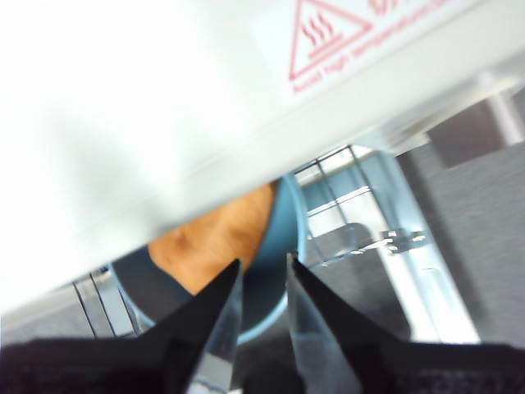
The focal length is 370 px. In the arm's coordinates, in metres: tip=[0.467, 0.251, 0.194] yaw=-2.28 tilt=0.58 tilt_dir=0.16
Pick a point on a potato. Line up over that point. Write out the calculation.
Potato: pixel (218, 238)
Going straight down, the gripper lands at: (306, 251)
Gap right in the picture ≈ -0.040 m
Gap up in the picture ≈ 0.005 m
Picture right, in the arm's axes = (cos(yaw), sin(yaw)) = (cos(-2.28), sin(-2.28)) = (-0.651, -0.759)
Picture up, in the arm's axes = (-sin(yaw), cos(yaw)) = (0.759, -0.651)
Move = gap right × picture right + gap up × picture up = -0.040 × (-0.651, -0.759) + 0.005 × (0.759, -0.651) = (0.030, 0.027) m
Goal = tip + move = (0.467, 0.251) + (0.030, 0.027) = (0.497, 0.278) m
Length of the move = √(0.030² + 0.027²) = 0.040 m
Already lined up (within 0.02 m)? 0.040 ≥ 0.02, so no
